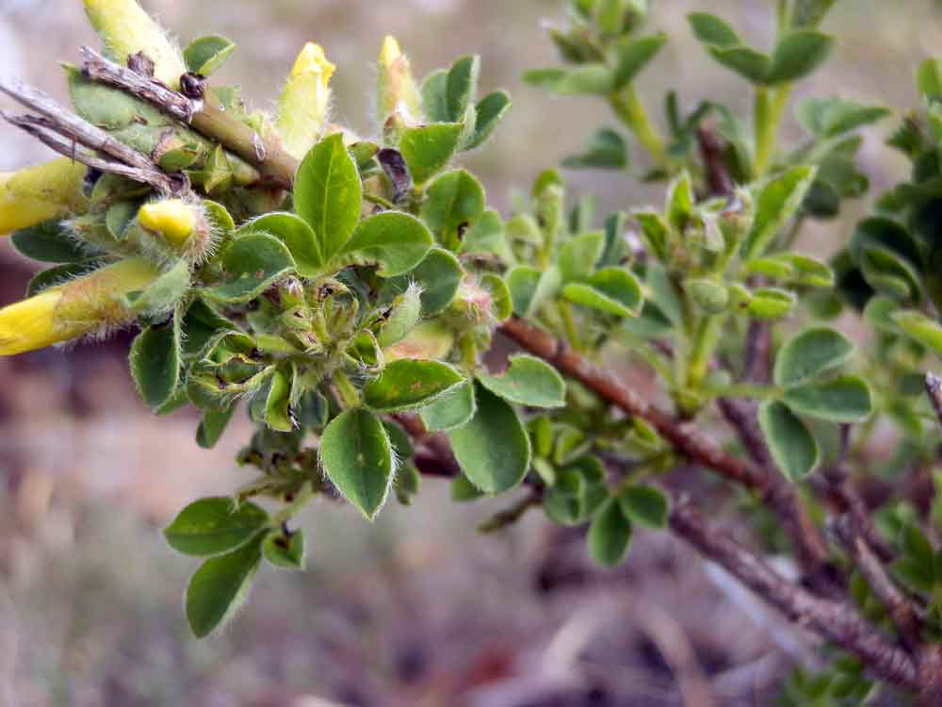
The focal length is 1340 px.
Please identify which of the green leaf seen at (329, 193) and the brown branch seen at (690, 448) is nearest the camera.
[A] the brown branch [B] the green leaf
[B]
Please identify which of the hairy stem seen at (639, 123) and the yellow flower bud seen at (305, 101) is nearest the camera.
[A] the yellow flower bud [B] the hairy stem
[A]
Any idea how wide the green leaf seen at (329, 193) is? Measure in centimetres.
0.7 centimetres.
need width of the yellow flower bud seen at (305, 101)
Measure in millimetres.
5 millimetres.
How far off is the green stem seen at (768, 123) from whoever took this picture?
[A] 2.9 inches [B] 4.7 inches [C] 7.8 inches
[C]
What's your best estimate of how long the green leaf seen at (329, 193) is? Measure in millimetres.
12 millimetres.
